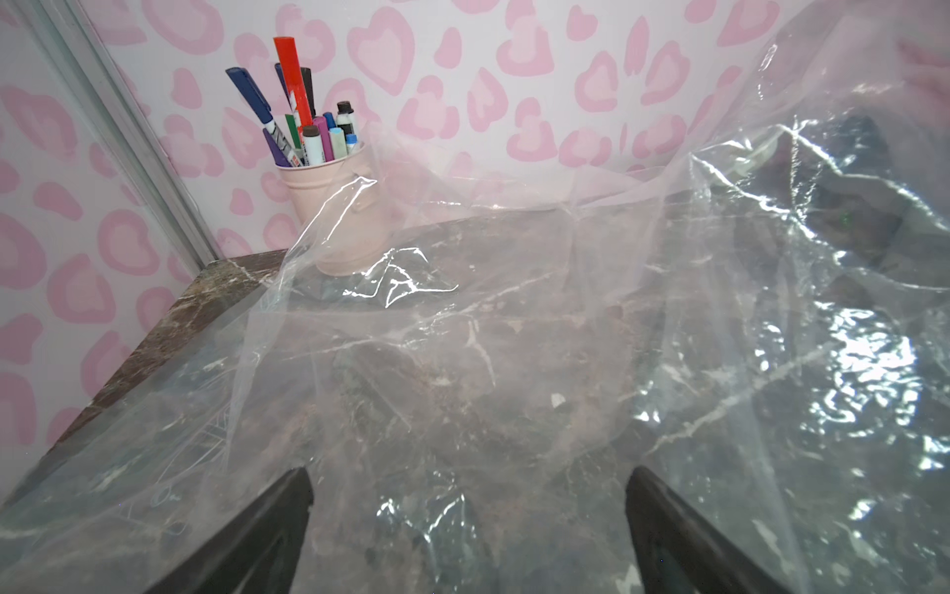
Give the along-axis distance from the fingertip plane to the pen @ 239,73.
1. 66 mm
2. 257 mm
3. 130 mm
2
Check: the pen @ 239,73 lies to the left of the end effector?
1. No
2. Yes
2
